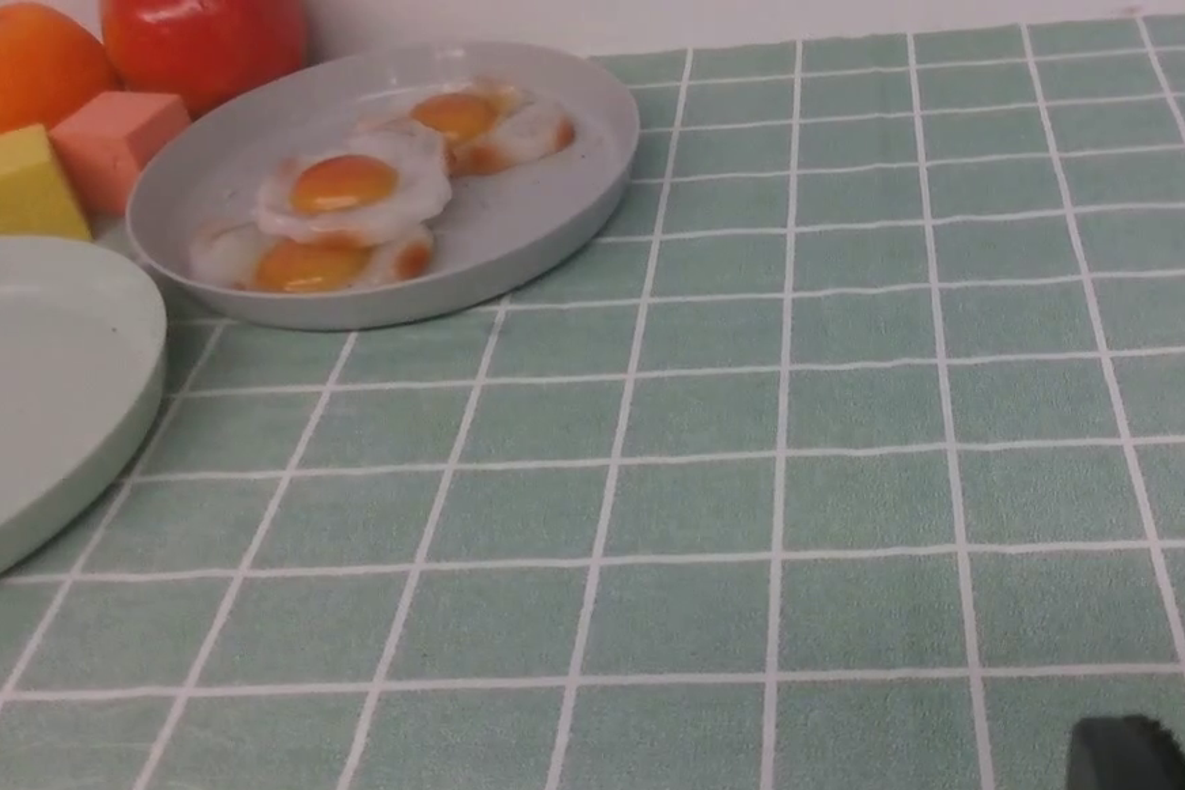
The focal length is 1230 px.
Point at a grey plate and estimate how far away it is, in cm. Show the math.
Pixel: (522, 215)
Opposite edges: (128, 229), (637, 147)
Apparent size = √((637 − 128)² + (229 − 147)²) = 516 px
True size ≈ 18.5 cm
Depth = focal length × true size / apparent size = 1230 × 18.5 / 516 = 44.1 cm
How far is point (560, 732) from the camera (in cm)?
29.2
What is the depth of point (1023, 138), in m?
0.467
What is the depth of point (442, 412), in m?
0.385
